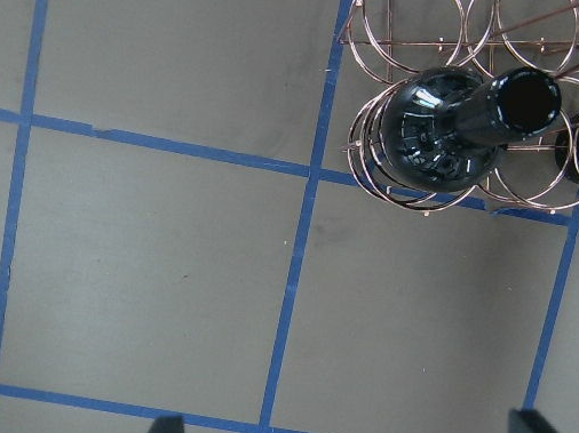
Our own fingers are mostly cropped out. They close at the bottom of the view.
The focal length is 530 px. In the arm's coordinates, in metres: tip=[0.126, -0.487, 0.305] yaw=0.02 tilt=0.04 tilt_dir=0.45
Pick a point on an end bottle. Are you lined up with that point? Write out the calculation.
End bottle: at (450, 125)
Where the gripper would land: (304, 269)
Error right in the picture ≈ 0.066 m
Error up in the picture ≈ 0.102 m
Picture right, in the arm's axes = (cos(yaw), sin(yaw)) = (cos(0.02), sin(0.02)) = (1.000, 0.020)
Picture up, in the arm's axes = (-sin(yaw), cos(yaw)) = (-0.020, 1.000)
Move = error right * picture right + error up * picture up = 0.066 * (1.000, 0.020) + 0.102 * (-0.020, 1.000) = (0.064, 0.103) m
New position = tip + move = (0.126, -0.487) + (0.064, 0.103) = (0.190, -0.384) m
Distance to move = sqrt(0.064^2 + 0.103^2) = 0.121 m
Lined up (within 0.02 m)? 0.121 >= 0.02, so no
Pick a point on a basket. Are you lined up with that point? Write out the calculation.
Basket: at (428, 13)
Where the gripper would land: (304, 269)
Error right in the picture ≈ 0.105 m
Error up in the picture ≈ 0.216 m
Picture right, in the arm's axes = (cos(yaw), sin(yaw)) = (cos(0.02), sin(0.02)) = (1.000, 0.020)
Picture up, in the arm's axes = (-sin(yaw), cos(yaw)) = (-0.020, 1.000)
Move = error right * picture right + error up * picture up = 0.105 * (1.000, 0.020) + 0.216 * (-0.020, 1.000) = (0.101, 0.218) m
New position = tip + move = (0.126, -0.487) + (0.101, 0.218) = (0.227, -0.269) m
Distance to move = sqrt(0.101^2 + 0.218^2) = 0.240 m
Lined up (within 0.02 m)? 0.240 >= 0.02, so no
